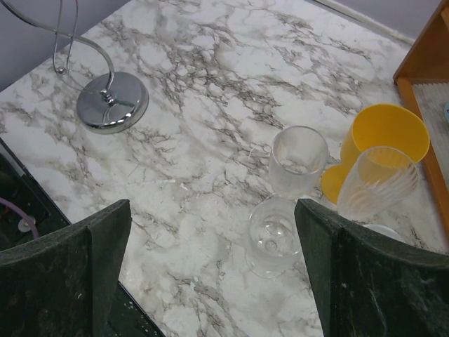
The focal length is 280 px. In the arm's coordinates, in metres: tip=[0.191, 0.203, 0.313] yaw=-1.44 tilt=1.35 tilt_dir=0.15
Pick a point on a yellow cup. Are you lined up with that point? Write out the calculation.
Yellow cup: pixel (381, 124)
Where the gripper would land if lowered straight down: (236, 271)
Gap right in the image ≈ 0.185 m
Gap up in the image ≈ 0.144 m
Image right, in the arm's axes = (cos(yaw), sin(yaw)) = (cos(-1.44), sin(-1.44)) = (0.130, -0.991)
Image up, in the arm's axes = (-sin(yaw), cos(yaw)) = (0.991, 0.130)
Move = gap right * image right + gap up * image up = 0.185 * (0.130, -0.991) + 0.144 * (0.991, 0.130) = (0.167, -0.165) m
New position = tip + move = (0.191, 0.203) + (0.167, -0.165) = (0.358, 0.038) m
Length of the move = sqrt(0.167^2 + (-0.165)^2) = 0.235 m
Lined up (within 0.02 m)? 0.235 >= 0.02, so no
